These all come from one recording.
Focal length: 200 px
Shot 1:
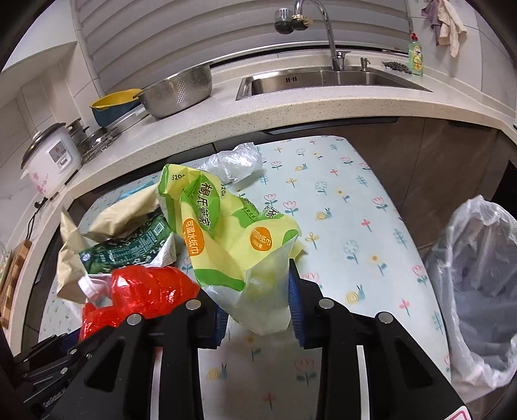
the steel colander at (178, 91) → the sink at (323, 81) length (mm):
575
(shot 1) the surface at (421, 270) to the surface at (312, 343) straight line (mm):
158
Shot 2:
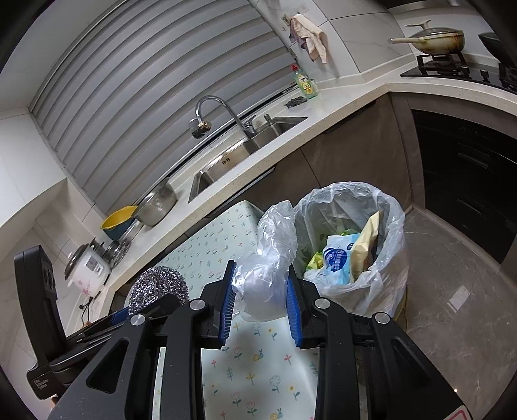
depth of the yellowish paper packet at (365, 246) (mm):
281
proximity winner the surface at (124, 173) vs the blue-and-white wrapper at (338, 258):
blue-and-white wrapper at (338, 258)
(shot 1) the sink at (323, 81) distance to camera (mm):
656
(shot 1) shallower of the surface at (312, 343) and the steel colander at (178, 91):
surface at (312, 343)
